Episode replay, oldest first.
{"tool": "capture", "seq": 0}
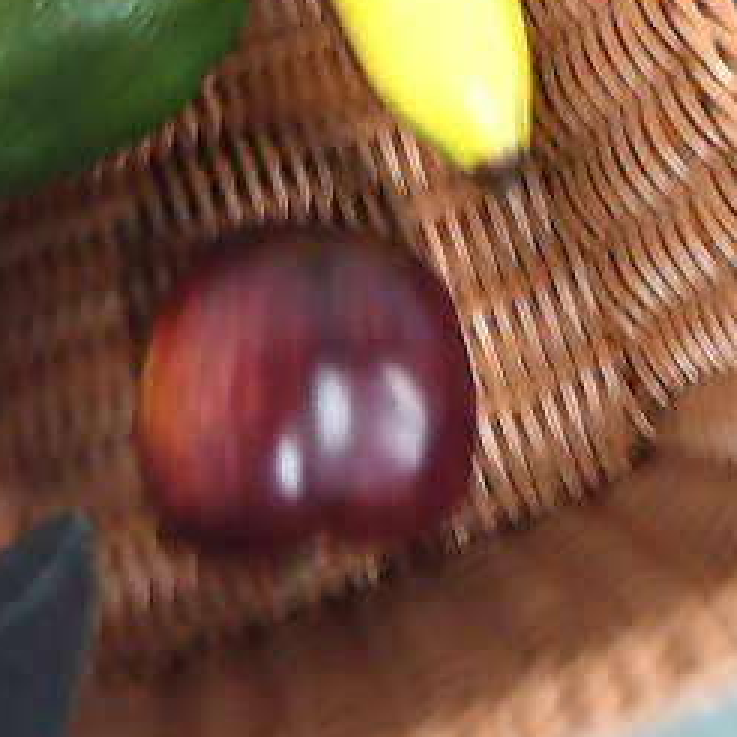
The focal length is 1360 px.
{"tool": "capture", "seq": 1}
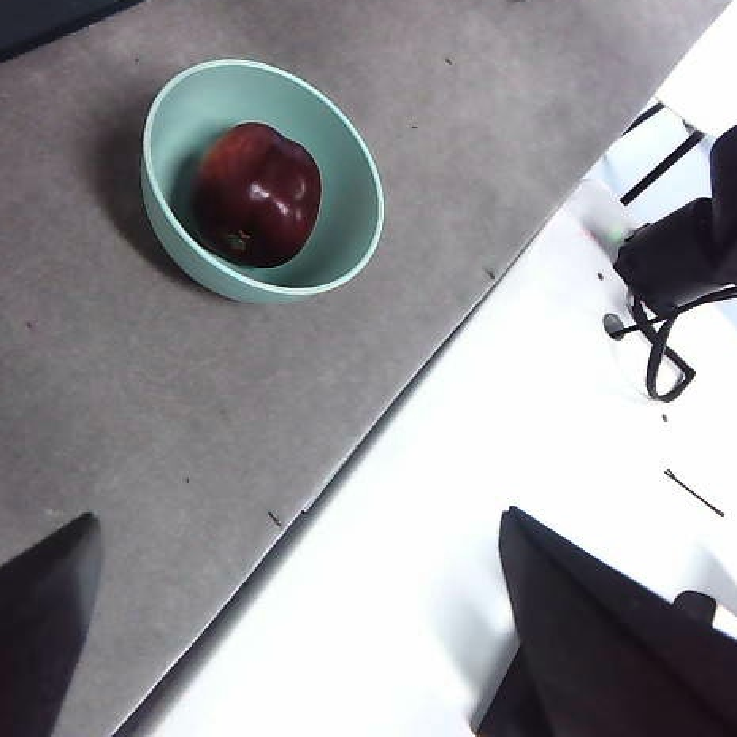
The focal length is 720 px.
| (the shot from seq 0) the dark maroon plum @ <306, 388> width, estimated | 0.06 m |
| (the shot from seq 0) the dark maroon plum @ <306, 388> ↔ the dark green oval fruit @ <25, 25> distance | 0.08 m |
